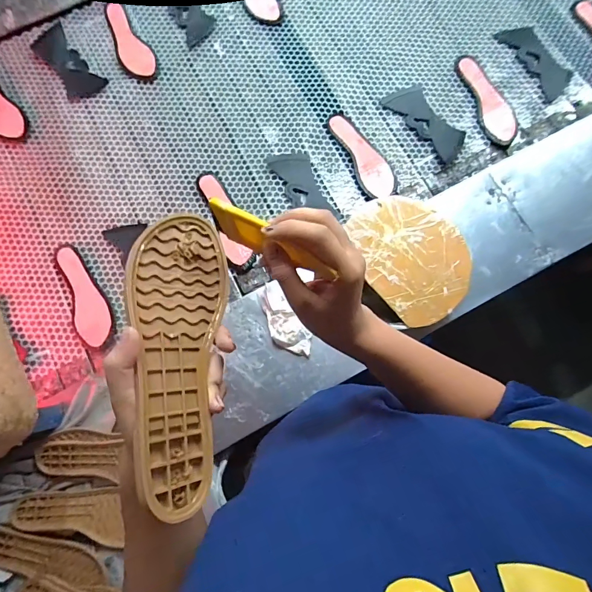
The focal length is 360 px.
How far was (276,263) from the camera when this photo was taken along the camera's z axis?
284 mm

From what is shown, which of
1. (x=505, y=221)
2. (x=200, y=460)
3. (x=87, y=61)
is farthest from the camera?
(x=87, y=61)

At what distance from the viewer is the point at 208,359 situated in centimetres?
30.8

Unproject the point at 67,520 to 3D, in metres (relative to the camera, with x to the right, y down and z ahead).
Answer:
(-0.392, 0.385, 0.618)

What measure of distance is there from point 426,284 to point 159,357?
0.494m

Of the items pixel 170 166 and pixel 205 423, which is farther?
pixel 170 166

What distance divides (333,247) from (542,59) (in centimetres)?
94.4

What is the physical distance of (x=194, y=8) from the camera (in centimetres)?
87.2

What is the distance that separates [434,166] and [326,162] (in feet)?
0.766

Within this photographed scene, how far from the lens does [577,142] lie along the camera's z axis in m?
0.816

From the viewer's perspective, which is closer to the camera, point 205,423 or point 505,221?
point 205,423

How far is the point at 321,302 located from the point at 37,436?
62.3 cm

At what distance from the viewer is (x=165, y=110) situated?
832mm

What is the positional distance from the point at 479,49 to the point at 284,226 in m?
0.902

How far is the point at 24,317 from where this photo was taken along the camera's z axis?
2.392ft

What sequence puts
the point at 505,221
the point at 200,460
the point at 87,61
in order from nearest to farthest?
1. the point at 200,460
2. the point at 505,221
3. the point at 87,61

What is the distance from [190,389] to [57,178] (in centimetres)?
76.5

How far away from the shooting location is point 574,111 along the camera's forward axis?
2.603 ft

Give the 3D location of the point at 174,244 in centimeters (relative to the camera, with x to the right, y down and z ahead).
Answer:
(-10.9, -4.6, 32.2)

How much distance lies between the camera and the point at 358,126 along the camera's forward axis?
0.815 meters

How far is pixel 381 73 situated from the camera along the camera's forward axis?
0.837 metres

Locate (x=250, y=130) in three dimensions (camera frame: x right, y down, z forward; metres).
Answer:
(-0.102, -0.375, 0.815)

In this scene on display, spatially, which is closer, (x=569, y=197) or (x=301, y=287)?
(x=301, y=287)
